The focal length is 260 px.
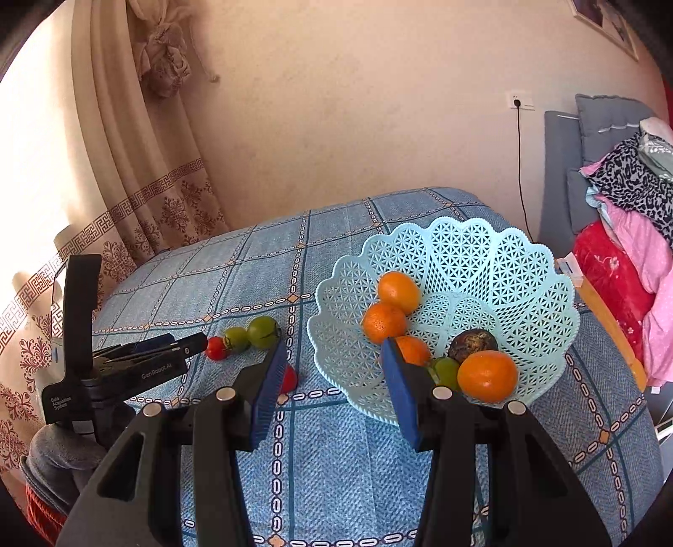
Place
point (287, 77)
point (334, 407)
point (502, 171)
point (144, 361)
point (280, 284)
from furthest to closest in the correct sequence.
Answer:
point (502, 171) > point (287, 77) > point (280, 284) > point (334, 407) > point (144, 361)

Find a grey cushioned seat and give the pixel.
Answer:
(564, 177)

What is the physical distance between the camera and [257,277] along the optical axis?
0.365 m

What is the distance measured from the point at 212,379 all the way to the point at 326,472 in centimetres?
15.4

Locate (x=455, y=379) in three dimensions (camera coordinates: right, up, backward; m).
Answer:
(0.082, -0.068, -0.150)

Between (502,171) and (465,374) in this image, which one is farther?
(502,171)

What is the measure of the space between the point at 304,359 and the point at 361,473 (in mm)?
122

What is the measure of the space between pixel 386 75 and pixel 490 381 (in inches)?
44.73

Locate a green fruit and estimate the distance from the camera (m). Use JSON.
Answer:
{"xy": [446, 369], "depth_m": 0.156}

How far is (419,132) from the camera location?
95.3 centimetres

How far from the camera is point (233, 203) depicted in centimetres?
115.2

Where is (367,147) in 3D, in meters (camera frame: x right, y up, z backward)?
(0.146, 0.560, -1.005)

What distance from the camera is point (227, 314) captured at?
12.21 inches

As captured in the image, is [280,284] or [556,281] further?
[280,284]

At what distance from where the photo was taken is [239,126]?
3.070 feet

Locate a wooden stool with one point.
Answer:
[610,328]

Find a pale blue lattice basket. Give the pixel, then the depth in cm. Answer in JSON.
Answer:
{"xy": [484, 253], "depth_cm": 23.4}

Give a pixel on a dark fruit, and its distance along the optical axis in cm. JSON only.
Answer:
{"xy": [473, 344], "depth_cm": 16.5}

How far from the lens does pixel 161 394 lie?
0.226 meters

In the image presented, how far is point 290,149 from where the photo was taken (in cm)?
101.0

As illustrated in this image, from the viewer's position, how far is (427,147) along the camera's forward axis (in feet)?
3.242

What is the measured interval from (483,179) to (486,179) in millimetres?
25
